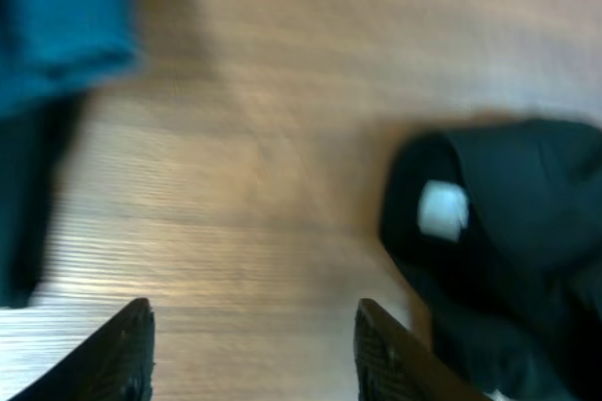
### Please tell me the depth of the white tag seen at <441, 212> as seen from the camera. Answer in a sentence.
The estimated depth of the white tag seen at <441, 212> from the camera is 271mm.

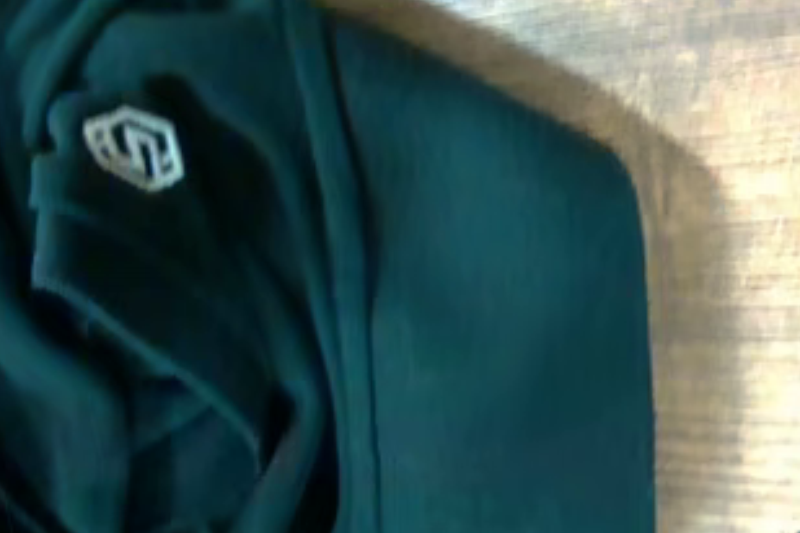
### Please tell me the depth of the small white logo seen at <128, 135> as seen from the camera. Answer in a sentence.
The estimated depth of the small white logo seen at <128, 135> from the camera is 164mm.

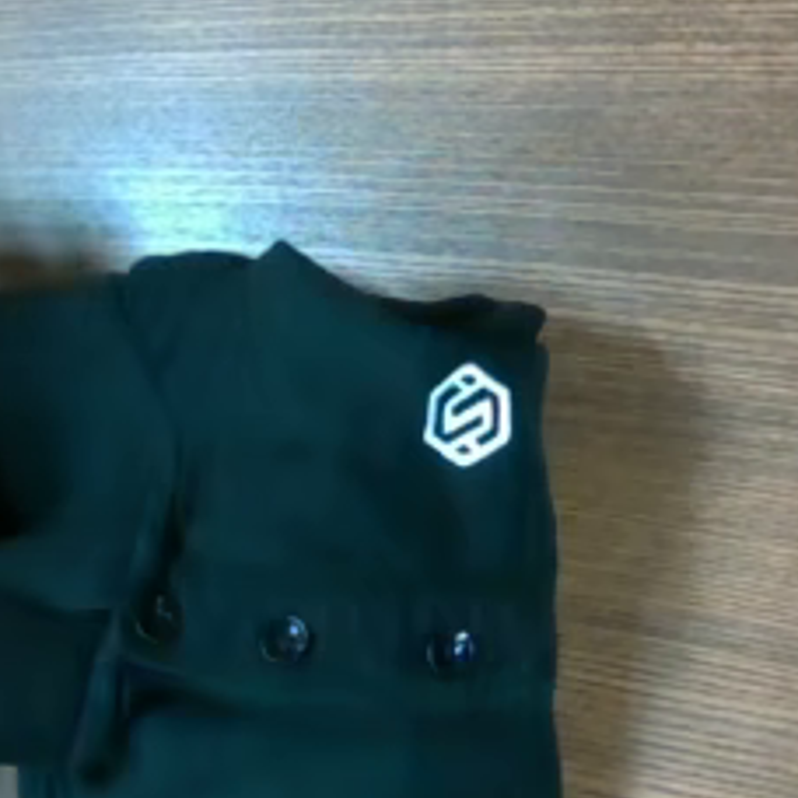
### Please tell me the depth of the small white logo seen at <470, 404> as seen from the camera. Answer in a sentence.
The estimated depth of the small white logo seen at <470, 404> from the camera is 285mm.

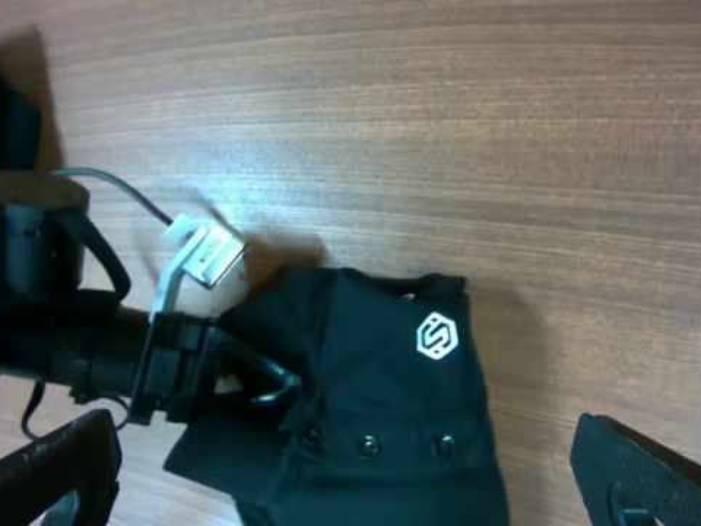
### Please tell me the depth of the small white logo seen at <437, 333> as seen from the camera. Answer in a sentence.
The estimated depth of the small white logo seen at <437, 333> from the camera is 263mm.

